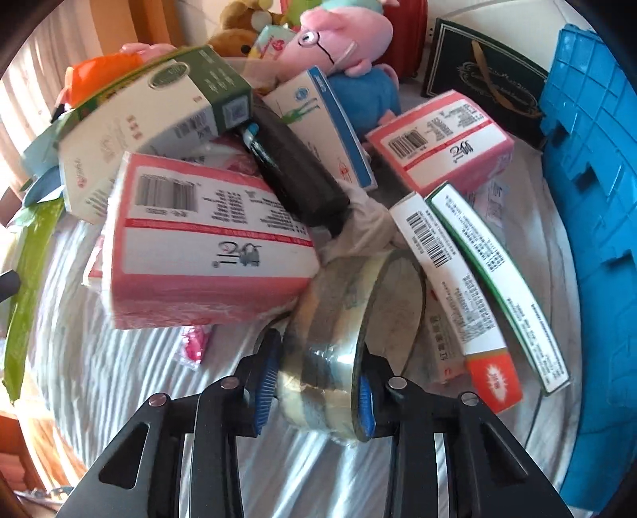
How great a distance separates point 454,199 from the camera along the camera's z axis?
11.8cm

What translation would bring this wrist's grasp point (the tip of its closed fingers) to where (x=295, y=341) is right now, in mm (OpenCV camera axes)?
(-9, -5, -23)

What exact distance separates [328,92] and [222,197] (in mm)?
123

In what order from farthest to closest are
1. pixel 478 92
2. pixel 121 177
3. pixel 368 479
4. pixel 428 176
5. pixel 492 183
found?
pixel 478 92, pixel 492 183, pixel 428 176, pixel 368 479, pixel 121 177

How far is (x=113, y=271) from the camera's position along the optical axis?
67mm

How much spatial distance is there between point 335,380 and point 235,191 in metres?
0.11

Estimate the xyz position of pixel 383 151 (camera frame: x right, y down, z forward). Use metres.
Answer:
(0.059, -0.100, 0.182)

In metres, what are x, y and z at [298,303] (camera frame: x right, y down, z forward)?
(-0.007, 0.016, 0.120)

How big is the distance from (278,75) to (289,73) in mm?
14

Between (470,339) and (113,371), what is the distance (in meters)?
0.25

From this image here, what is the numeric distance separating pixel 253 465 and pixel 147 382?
9.8cm

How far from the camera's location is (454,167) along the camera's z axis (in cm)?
15.5

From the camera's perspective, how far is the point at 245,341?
15.6cm

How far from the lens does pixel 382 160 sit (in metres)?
0.19

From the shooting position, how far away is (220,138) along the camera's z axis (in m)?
0.15

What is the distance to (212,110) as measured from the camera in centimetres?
11.5

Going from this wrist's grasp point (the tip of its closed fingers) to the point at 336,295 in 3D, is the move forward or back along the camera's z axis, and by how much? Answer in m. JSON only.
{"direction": "back", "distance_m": 0.023}

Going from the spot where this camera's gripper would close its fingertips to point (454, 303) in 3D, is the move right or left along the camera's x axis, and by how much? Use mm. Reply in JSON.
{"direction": "right", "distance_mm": 71}

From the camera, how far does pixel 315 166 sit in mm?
144

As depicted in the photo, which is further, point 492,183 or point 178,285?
point 492,183

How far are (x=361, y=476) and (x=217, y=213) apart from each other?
174 mm

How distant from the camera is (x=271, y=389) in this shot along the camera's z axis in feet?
0.30

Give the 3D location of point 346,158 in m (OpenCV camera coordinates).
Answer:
(0.024, -0.081, 0.161)

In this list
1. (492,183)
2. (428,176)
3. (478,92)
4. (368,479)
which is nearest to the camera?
(368,479)

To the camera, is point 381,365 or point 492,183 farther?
point 492,183

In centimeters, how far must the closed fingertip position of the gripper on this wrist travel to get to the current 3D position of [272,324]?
3.7

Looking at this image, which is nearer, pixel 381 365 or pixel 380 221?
pixel 381 365
